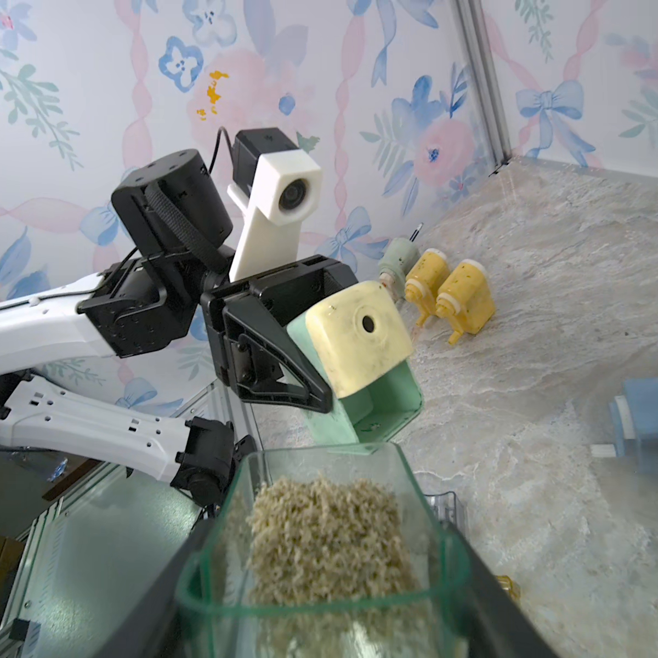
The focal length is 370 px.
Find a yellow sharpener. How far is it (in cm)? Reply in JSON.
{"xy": [465, 305], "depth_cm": 50.9}
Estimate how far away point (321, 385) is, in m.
0.190
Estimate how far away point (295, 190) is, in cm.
20.8
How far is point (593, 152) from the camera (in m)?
0.638
